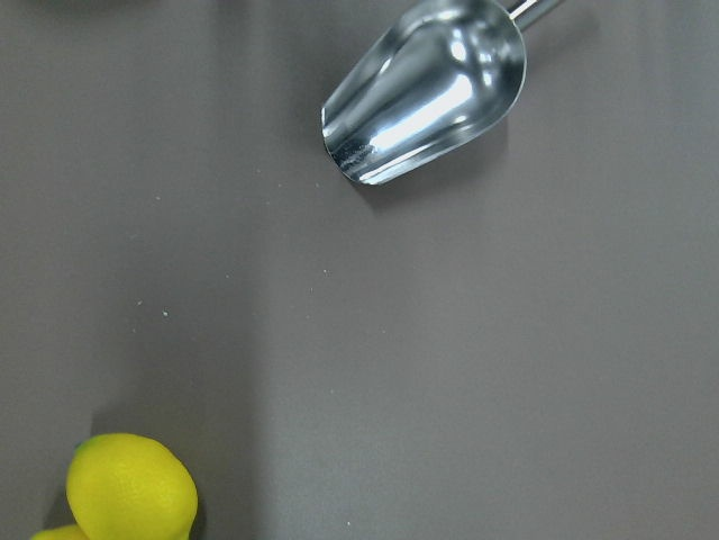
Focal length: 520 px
(1) Camera distance of pixel (627, 141)? Tell me briefly.
Solution: Depth: 38.4 centimetres.
(2) Estimate depth: pixel (490, 48). Tell me briefly.
Solution: Around 35.3 centimetres.
(3) what is distance of pixel (351, 86) to the camera
Tell me briefly.
Solution: Around 36.0 centimetres.
(4) I want to know how far pixel (115, 199) is from pixel (351, 86). Tell me briefly.
Solution: They're about 18.6 centimetres apart.
(5) Camera-to-pixel (208, 21) range? Tell me briefly.
Solution: I'd estimate 37.8 centimetres.
